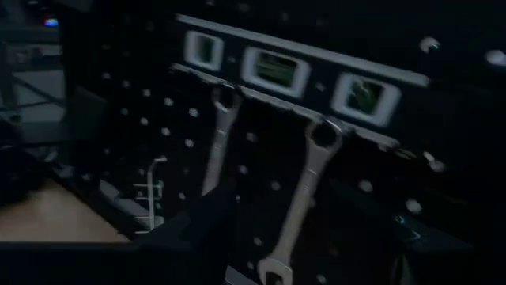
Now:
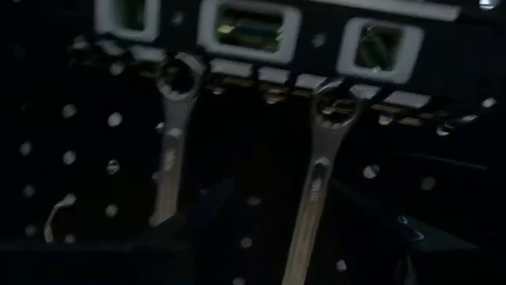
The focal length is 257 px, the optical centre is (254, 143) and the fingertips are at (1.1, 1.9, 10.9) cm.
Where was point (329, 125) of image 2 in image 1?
[318, 147]
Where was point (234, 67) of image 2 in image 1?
[264, 96]
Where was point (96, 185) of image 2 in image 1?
[179, 152]
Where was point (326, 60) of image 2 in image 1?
[324, 101]
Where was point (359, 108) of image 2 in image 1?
[340, 140]
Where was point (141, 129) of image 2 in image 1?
[208, 121]
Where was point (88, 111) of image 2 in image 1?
[179, 104]
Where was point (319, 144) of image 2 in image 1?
[311, 158]
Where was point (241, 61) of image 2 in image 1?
[268, 93]
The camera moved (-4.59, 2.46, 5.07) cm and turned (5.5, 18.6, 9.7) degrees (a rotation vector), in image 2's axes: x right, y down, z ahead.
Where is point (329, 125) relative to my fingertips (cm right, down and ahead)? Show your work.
Match in image 1: (318, 147)
Lens distortion: small
Without the rotation = (318, 147) rotated by (-5.5, -18.6, -9.7) degrees = (236, 168)
Shift in x = 236 − 329 = -93 px
Pixels from centre = 236 − 254 = -18 px
Depth = (focal length × move right − pixels from centre × move ahead) ÷ shift = (257 × (-4.59) − (-18) × 5.07) ÷ (-93) = (-1179.63 − (-91.26)) ÷ (-93) = -1088.37 ÷ (-93) = 11.7 cm
Right of the camera = (x − centre x) × depth ÷ focal length = (329 − 254) × 11.7 ÷ 257 = 3.4 cm
Down from the camera = (y − centre y) × depth ÷ focal length = (125 − 143) × 11.7 ÷ 257 = -0.8 cm
From the fingertips = (right, down, depth) − fingertips = (3.4, -0.8, 11.7) − (1.1, 1.9, 10.9) = (2.3, -2.7, 0.8) cm
Between the fingers? no
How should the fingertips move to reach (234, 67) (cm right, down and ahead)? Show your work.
Match in image 1: (264, 96)
Lens distortion: small
Without the rotation = (264, 96) rotated by (-5.5, -18.6, -9.7) degrees = (173, 126)
Shift in x = 173 − 234 = -61 px
Pixels from centre = 173 − 254 = -81 px
Depth = (focal length × move right − pixels from centre × move ahead) ÷ shift = (257 × (-4.59) − (-81) × 5.07) ÷ (-61) = (-1179.63 − (-410.67)) ÷ (-61) = -768.96 ÷ (-61) = 12.6 cm
Right of the camera = (x − centre x) × depth ÷ focal length = (234 − 254) × 12.6 ÷ 257 = -1.0 cm
Down from the camera = (y − centre y) × depth ÷ focal length = (67 − 143) × 12.6 ÷ 257 = -3.7 cm
From the fingertips = (right, down, depth) − fingertips = (-1.0, -3.7, 12.6) − (1.1, 1.9, 10.9) = (-2.1, -5.6, 1.7) cm
Between the fingers? no
